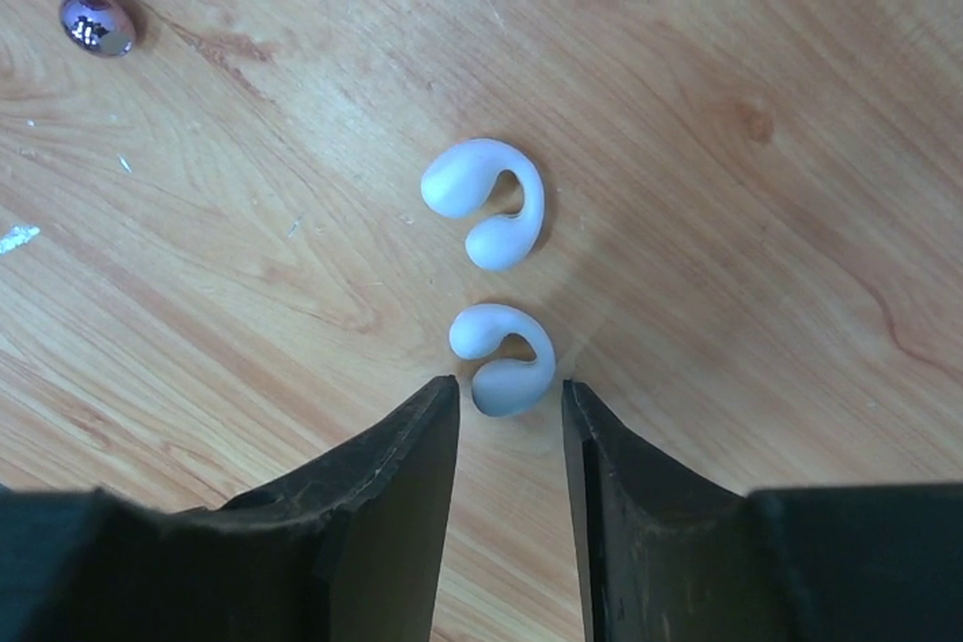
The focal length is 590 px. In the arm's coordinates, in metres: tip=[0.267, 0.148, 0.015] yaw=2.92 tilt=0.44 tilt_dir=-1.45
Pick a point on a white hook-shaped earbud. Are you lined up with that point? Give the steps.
White hook-shaped earbud: at (511, 380)
Where the gripper would land: (512, 392)
Gap right in the image ≈ 0.000 m
Gap up in the image ≈ 0.003 m
Image right, in the arm's axes = (cos(yaw), sin(yaw)) = (cos(2.92), sin(2.92)) = (-0.976, 0.220)
Image up, in the arm's axes = (-sin(yaw), cos(yaw)) = (-0.220, -0.976)
Move = gap right · image right + gap up · image up = 0.000 · (-0.976, 0.220) + 0.003 · (-0.220, -0.976) = (-0.001, -0.003) m
New position = tip + move = (0.267, 0.148) + (-0.001, -0.003) = (0.266, 0.145) m
Distance to move = √((-0.001)² + (-0.003)²) = 0.003 m
Lined up (within 0.02 m)? 0.003 < 0.02, so yes
